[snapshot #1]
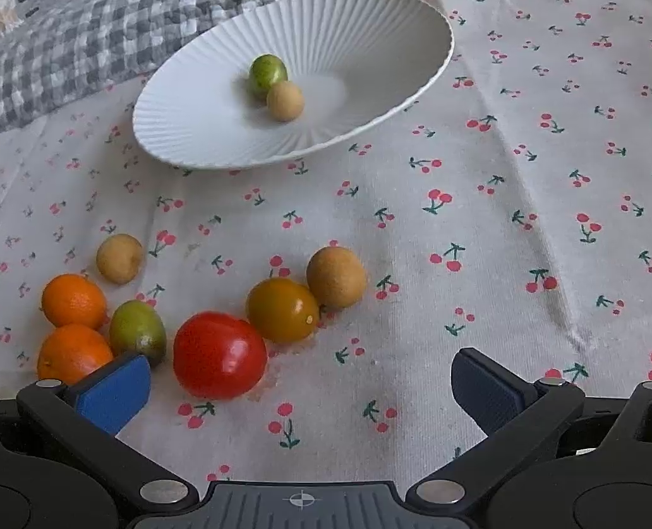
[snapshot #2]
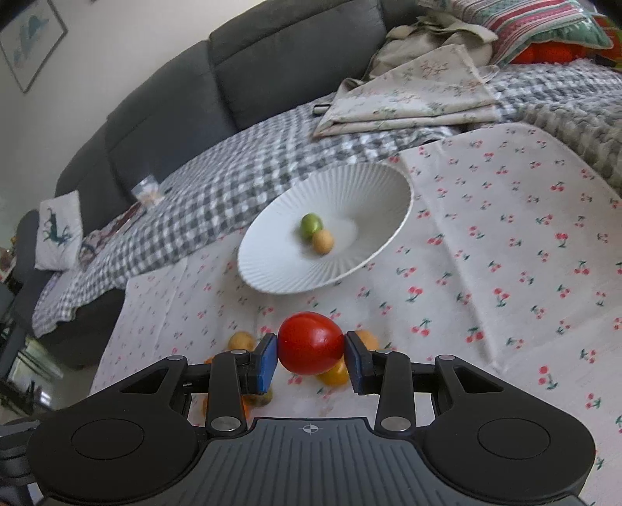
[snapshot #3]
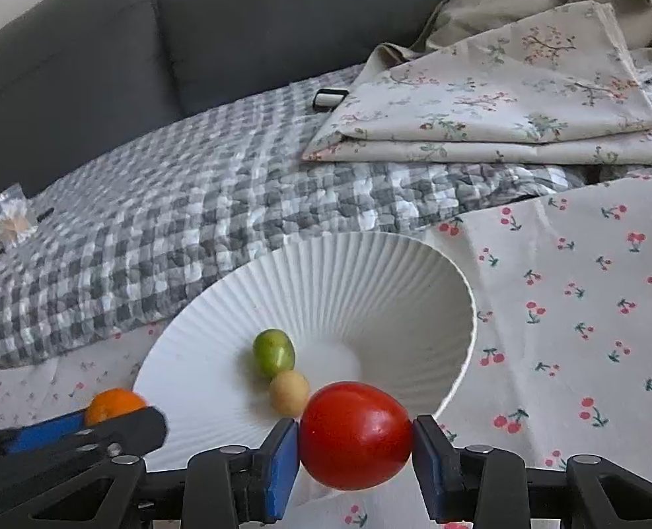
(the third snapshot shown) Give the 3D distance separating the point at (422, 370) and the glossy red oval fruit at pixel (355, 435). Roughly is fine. Best guess: 5 inches.
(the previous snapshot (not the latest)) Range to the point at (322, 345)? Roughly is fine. 5 inches, roughly.
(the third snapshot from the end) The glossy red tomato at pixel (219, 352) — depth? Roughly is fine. Looks like 7 inches.
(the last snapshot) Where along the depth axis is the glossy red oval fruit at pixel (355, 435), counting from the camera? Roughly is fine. Around 5 inches.
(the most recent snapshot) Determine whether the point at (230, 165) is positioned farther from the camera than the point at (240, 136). No.
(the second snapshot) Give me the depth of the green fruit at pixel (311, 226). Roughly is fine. Depth: 14 inches.
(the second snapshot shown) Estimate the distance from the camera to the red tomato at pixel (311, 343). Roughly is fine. 5 inches, roughly.
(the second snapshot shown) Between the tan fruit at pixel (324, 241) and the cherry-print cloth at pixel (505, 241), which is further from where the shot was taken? The farther one is the tan fruit.
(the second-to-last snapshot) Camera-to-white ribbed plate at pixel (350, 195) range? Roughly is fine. Its depth is about 14 inches.
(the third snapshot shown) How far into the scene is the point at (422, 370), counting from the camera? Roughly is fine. The point at (422, 370) sits about 10 inches away.
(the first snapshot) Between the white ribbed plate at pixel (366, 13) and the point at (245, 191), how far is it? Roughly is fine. approx 7 inches
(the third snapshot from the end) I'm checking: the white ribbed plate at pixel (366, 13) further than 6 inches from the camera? Yes.
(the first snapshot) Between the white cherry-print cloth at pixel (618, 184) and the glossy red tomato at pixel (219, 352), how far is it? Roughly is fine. 8 inches
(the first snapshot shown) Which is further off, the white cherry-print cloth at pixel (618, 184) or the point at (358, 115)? The point at (358, 115) is further away.
